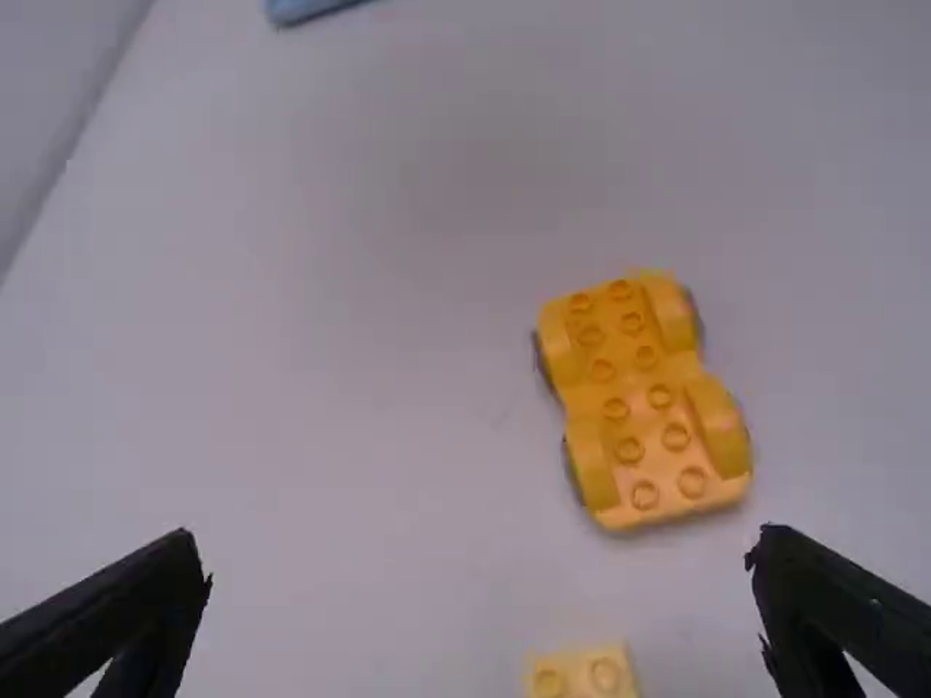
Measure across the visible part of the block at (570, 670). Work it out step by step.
Real span ≈ 3.3 cm
Endpoints: (525, 670), (633, 670)
Span in the image = 633 - 525 = 108 px
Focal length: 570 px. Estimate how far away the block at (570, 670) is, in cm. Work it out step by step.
Distance from the camera = focal length · real span / span in the image = 570 · 3.3 / 108 = 17.4 cm
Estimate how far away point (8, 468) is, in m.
0.315
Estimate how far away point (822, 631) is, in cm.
7.7
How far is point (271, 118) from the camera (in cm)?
40.7
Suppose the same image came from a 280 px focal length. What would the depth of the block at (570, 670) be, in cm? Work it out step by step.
Distance from the camera = focal length · real span / span in the image = 280 · 3.3 / 108 = 8.6 cm
